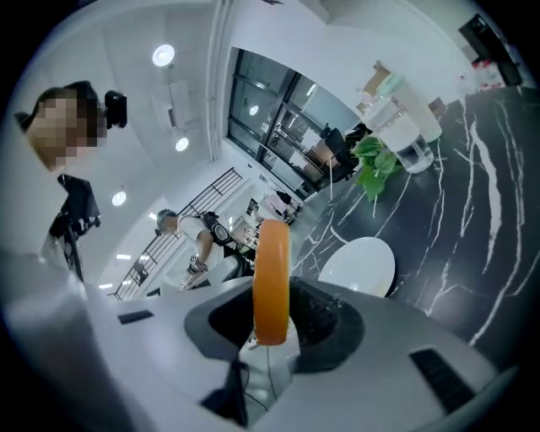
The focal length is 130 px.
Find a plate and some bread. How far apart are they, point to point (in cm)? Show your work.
Plate: at (358, 267), depth ≈ 19.0 cm
Bread: at (272, 278), depth ≈ 8.2 cm
Gap across the image ≈ 15.6 cm
Depth gap = 19.0 - 8.2 = 10.8 cm
Total distance = sqrt(gap across the image^2 + depth gap^2) = sqrt(15.6^2 + 10.8^2) = 19.0 cm
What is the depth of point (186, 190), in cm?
458.3
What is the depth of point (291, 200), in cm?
469.4
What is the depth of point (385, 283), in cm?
12.5
